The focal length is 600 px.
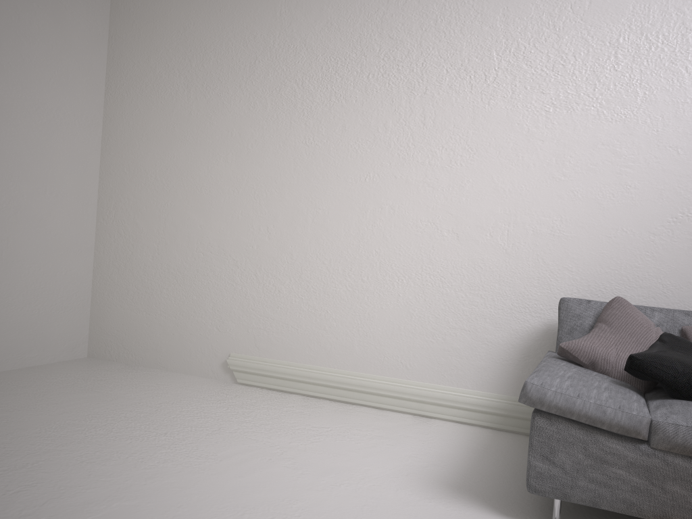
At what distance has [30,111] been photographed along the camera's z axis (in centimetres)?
381

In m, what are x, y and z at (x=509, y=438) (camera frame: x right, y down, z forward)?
(0.73, 0.93, 3.12)

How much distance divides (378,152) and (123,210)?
196 cm

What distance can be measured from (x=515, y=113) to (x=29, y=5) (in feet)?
10.1

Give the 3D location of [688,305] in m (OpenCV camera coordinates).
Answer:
(1.56, 0.22, 2.92)

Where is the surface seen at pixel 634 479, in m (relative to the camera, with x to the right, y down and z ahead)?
(0.86, 0.71, 1.95)

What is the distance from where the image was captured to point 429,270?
341cm

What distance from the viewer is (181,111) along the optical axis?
161 inches

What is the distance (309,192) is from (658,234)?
1.97m

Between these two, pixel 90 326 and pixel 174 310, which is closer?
pixel 174 310

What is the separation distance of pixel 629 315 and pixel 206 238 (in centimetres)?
264

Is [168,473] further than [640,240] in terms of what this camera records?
No

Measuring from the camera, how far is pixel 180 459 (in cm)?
248

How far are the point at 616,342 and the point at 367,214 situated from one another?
1600 mm

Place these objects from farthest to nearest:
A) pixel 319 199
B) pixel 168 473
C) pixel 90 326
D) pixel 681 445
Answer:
pixel 90 326
pixel 319 199
pixel 168 473
pixel 681 445

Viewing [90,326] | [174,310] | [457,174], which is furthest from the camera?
[90,326]

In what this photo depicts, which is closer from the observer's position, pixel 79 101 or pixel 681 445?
pixel 681 445

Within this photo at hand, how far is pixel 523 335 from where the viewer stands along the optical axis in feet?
10.5

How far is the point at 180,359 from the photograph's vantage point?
405cm

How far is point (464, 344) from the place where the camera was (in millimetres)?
3330

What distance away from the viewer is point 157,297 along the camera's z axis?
13.6ft

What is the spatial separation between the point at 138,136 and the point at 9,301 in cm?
137

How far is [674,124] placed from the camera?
9.70ft
